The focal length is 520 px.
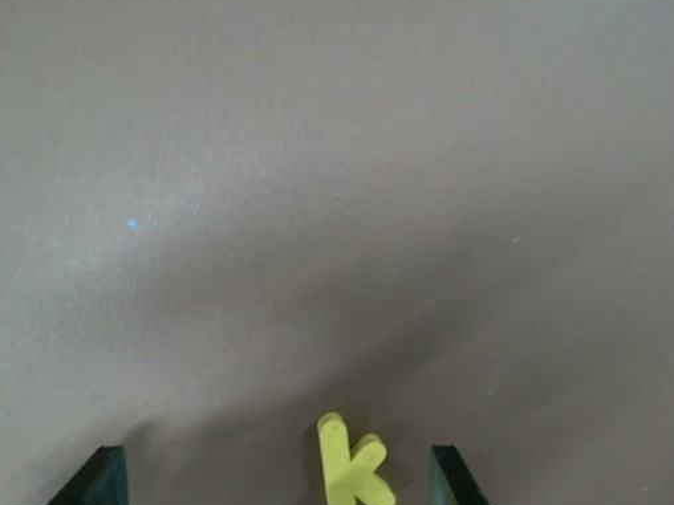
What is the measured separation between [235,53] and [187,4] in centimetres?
2.2

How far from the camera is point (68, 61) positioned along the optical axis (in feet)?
0.523

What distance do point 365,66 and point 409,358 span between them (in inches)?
3.97

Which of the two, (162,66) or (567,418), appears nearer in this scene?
(162,66)

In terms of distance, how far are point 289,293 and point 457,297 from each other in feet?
0.192

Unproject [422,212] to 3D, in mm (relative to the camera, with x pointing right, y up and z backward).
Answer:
(29, 14, -179)

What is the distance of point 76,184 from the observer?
15.9 centimetres

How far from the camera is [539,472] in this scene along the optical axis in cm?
18.6

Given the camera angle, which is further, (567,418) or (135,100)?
(567,418)

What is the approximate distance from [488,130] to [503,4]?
45 mm

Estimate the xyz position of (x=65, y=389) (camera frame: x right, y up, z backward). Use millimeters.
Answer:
(-87, -44, -158)

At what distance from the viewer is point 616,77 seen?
0.192 meters

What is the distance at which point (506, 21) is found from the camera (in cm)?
18.5

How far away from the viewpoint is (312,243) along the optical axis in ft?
0.566

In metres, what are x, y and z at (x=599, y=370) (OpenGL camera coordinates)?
(0.095, -0.043, -0.191)

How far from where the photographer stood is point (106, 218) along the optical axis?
0.161 m

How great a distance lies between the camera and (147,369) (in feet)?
0.535

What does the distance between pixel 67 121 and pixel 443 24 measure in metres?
0.130

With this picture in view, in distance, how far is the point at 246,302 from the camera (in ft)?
0.553

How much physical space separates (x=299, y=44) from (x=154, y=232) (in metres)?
0.079

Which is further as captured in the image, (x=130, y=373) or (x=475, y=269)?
(x=475, y=269)
